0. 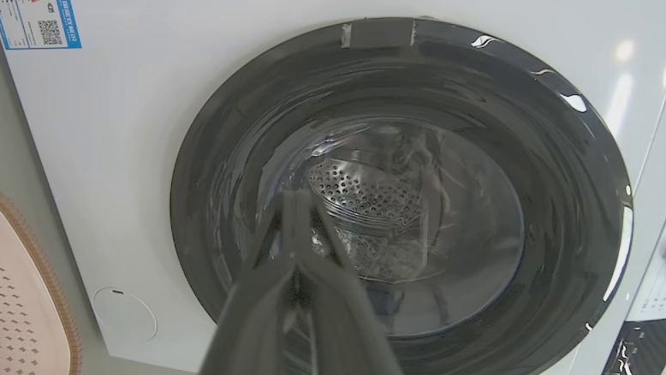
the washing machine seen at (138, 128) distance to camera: 41.9 centimetres
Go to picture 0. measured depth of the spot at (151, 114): 41.2 centimetres
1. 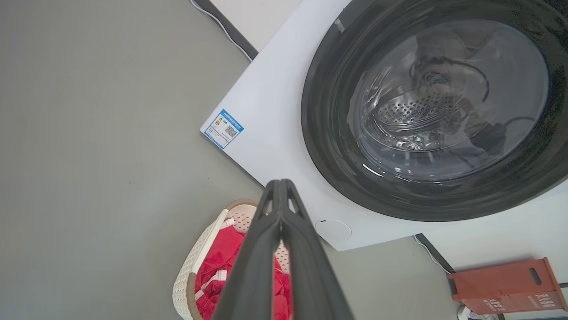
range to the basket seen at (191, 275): 30.0 centimetres
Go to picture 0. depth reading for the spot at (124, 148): 43.0 centimetres
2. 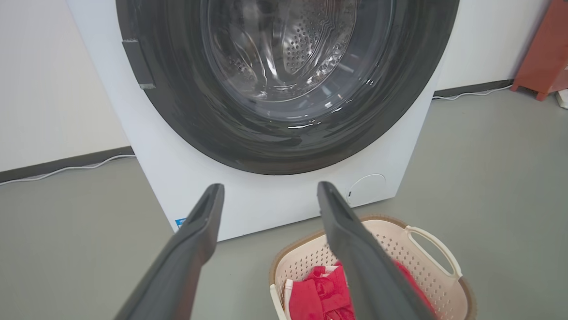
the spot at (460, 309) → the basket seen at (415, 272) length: 8.8 centimetres
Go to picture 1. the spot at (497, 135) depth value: 36.4 centimetres
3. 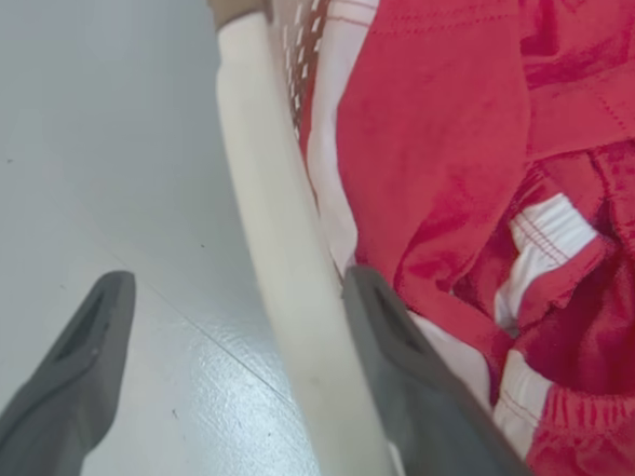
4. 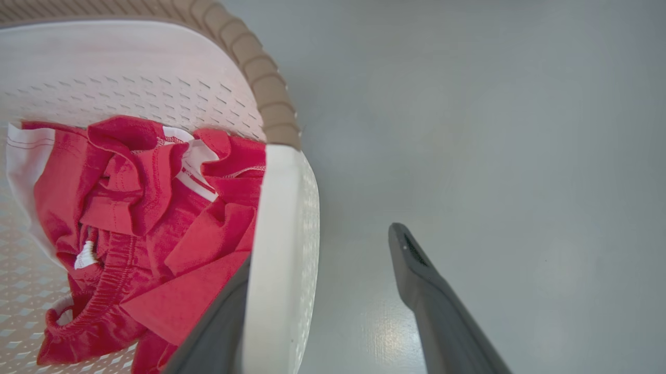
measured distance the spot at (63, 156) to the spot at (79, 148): 1.7 centimetres
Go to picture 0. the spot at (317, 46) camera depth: 36.2 centimetres
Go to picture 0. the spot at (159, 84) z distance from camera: 39.8 centimetres
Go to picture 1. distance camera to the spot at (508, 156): 36.8 centimetres
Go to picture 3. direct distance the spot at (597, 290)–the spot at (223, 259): 12.6 centimetres
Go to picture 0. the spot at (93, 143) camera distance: 42.8 centimetres
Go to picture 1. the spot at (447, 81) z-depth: 35.2 centimetres
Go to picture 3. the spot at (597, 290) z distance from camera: 18.3 centimetres
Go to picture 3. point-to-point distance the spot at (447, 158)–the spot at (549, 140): 3.4 centimetres
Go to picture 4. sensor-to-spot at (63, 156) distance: 16.5 centimetres
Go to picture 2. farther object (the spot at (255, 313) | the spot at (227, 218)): the spot at (227, 218)
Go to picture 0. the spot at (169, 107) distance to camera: 40.8 centimetres
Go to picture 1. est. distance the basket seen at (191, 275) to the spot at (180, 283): 4.1 centimetres
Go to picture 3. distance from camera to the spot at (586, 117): 17.3 centimetres
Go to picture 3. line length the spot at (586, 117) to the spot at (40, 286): 18.6 centimetres
